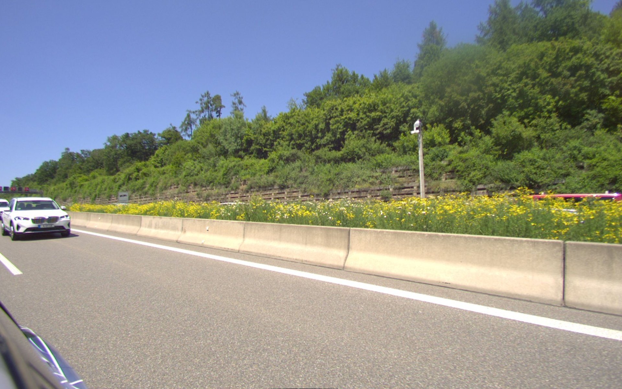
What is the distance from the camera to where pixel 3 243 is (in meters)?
11.9

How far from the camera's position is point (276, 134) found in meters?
50.6

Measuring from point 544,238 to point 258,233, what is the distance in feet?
20.1

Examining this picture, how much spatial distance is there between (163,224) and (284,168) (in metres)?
30.8

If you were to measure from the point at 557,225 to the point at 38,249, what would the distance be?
44.7 feet

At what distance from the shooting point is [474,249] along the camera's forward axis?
16.6 ft

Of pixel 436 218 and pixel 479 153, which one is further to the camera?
pixel 479 153

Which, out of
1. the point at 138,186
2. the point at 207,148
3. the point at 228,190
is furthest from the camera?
the point at 138,186

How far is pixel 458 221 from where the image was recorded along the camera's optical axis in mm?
5925

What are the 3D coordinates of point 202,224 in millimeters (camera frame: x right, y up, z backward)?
(-3313, -983, -10375)

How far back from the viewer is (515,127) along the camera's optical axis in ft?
81.3

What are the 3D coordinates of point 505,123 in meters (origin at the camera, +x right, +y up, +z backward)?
(17.94, 6.16, -29.08)

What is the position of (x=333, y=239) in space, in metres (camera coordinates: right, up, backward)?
(0.59, -0.94, -6.91)

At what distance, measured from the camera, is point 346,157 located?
36740mm

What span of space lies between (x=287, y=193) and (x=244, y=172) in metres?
10.8

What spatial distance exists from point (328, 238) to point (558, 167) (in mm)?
23769

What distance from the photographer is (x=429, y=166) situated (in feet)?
96.0

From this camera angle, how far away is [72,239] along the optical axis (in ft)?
43.7

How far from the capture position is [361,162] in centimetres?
3414

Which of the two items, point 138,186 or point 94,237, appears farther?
point 138,186

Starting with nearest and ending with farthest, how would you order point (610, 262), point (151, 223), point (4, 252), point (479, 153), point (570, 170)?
point (610, 262)
point (4, 252)
point (151, 223)
point (570, 170)
point (479, 153)

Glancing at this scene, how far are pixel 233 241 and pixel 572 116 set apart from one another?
113 ft

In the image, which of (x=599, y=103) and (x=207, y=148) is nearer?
(x=599, y=103)
